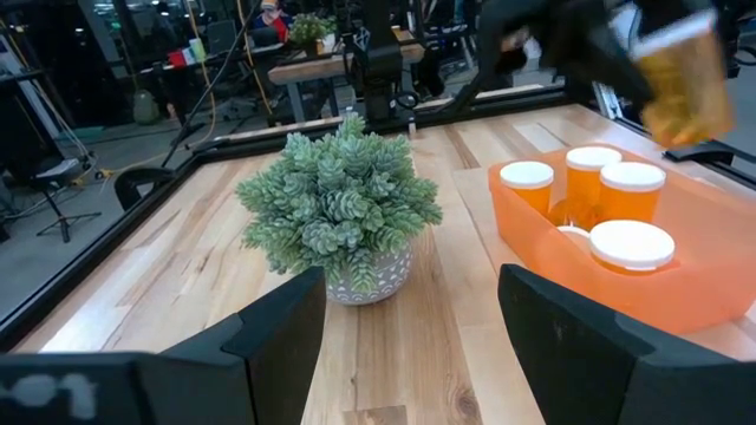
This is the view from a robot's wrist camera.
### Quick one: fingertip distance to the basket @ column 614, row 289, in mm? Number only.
179

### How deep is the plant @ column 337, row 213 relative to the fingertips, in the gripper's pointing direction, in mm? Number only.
145

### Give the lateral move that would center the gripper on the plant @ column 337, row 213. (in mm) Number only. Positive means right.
-40

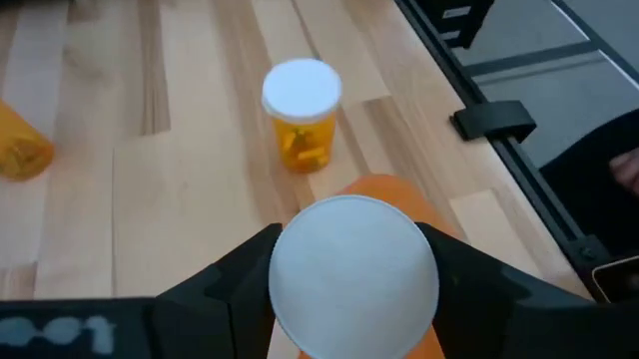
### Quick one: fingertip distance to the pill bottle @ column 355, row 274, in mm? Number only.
23

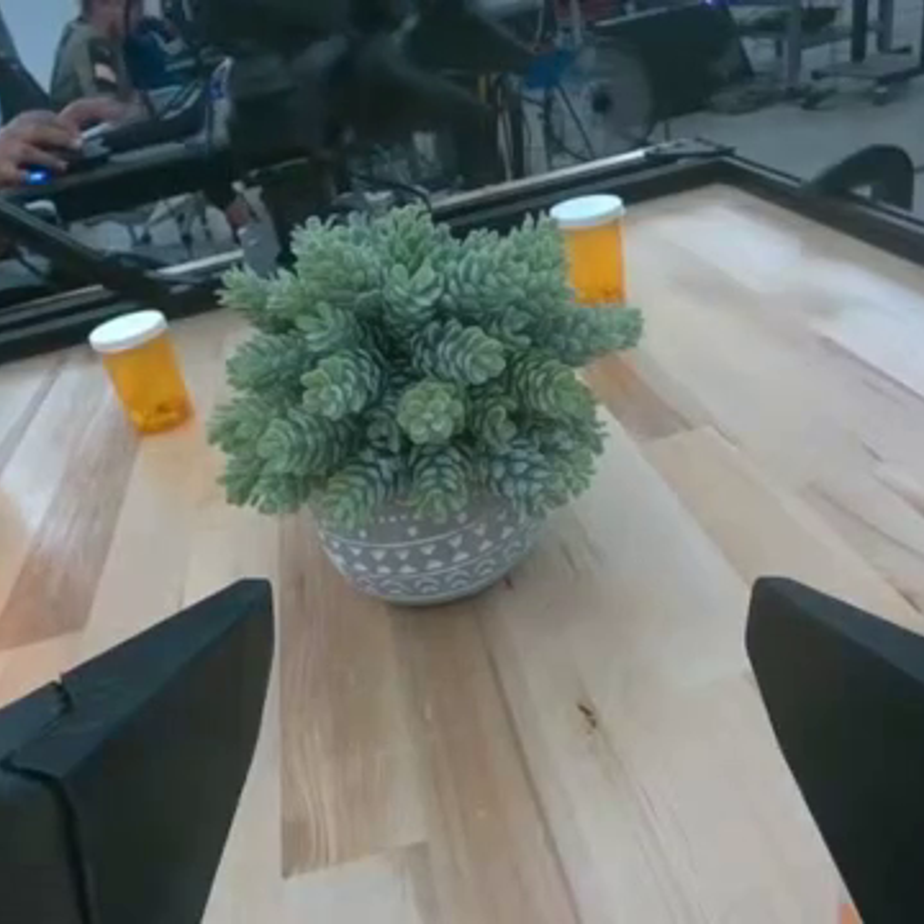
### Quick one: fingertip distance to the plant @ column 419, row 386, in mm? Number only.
161

